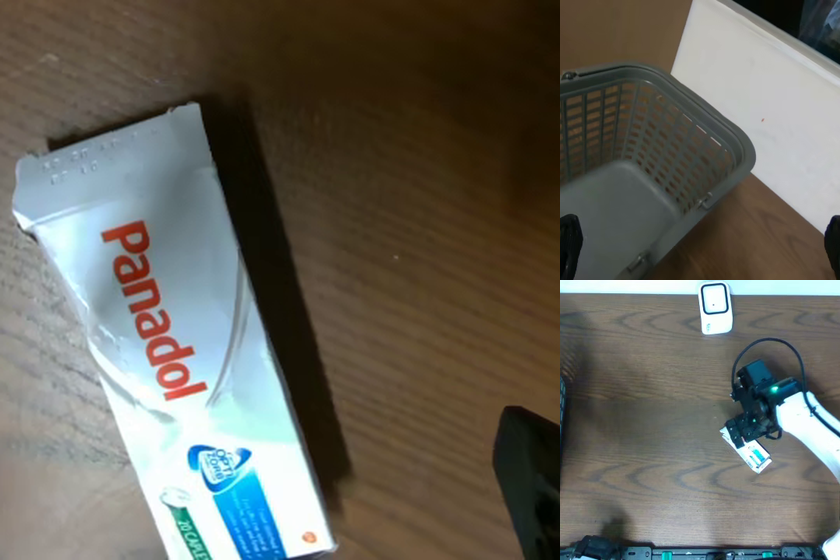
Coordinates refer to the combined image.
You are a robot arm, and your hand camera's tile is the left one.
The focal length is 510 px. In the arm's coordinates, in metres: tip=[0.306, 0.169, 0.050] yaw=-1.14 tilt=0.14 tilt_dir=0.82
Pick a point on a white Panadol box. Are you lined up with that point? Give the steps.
White Panadol box: at (182, 396)
Spot straight below the gripper: (239, 374)
Error right in the image ≈ -0.014 m
Error up in the image ≈ -0.007 m
Image right, in the arm's axes = (cos(yaw), sin(yaw)) = (cos(-1.14), sin(-1.14)) = (0.418, -0.909)
Image up, in the arm's axes = (-sin(yaw), cos(yaw)) = (0.909, 0.418)
Move = error right × image right + error up × image up = -0.014 × (0.418, -0.909) + (-0.007) × (0.909, 0.418) = (-0.012, 0.010) m
Goal = tip + move = (0.306, 0.169) + (-0.012, 0.010) = (0.294, 0.179) m
Distance to move = √((-0.012)² + 0.010²) = 0.016 m
Lined up (within 0.02 m)? 0.016 < 0.02, so yes
